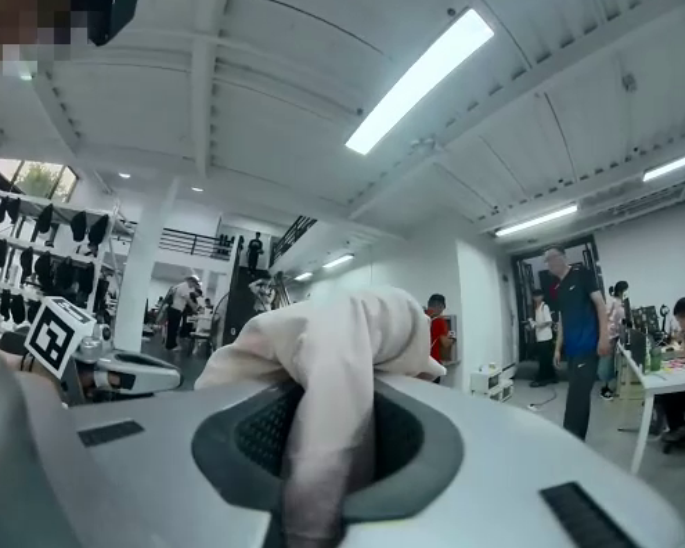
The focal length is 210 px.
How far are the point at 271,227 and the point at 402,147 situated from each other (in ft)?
21.845

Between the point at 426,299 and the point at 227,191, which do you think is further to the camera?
the point at 426,299

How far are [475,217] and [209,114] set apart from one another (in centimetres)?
401.7

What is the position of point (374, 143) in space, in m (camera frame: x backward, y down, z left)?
(-1.413, -0.991, -0.246)

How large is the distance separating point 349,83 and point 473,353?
347.5 centimetres

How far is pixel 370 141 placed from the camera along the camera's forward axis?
1.402 meters

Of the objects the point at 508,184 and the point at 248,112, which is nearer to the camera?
the point at 248,112

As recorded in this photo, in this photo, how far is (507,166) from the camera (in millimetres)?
1945

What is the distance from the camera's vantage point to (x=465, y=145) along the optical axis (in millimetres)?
1739

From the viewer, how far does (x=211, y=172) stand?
7.208ft

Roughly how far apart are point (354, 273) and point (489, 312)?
9.797 feet

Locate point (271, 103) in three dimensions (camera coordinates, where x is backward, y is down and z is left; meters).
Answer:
(-1.446, -1.488, 0.614)

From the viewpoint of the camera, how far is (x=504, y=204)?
2.719m

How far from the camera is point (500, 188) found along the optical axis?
2371 millimetres

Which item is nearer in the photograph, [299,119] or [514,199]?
[299,119]

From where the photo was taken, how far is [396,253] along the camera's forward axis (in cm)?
394.0

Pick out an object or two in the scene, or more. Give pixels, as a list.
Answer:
- cloth (339, 341)

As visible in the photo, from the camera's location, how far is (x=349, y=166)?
2.291 meters
